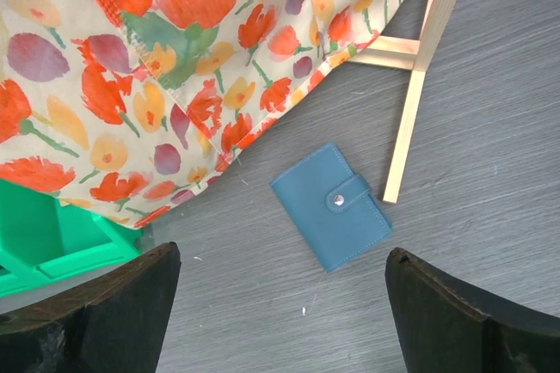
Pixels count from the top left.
Query: what's the forward distance to the floral cloth seen at (100, 86) from the fingertips along the tool axis
A: 8.7 cm
B: 5.2 cm
Result: A: 8.7 cm
Query: The card holder seen at (330, 217) sideways from the fingers: how far?
A: left: 4.3 cm
B: right: 4.3 cm
Result: B: right: 4.3 cm
Query: Forward gap along the approach axis between gripper tips and the card holder seen at (330, 217)?
A: 13.4 cm
B: 6.3 cm
Result: A: 13.4 cm
Query: To grab the floral cloth seen at (100, 86), do I steer left or right?
A: right
B: left
Result: B: left
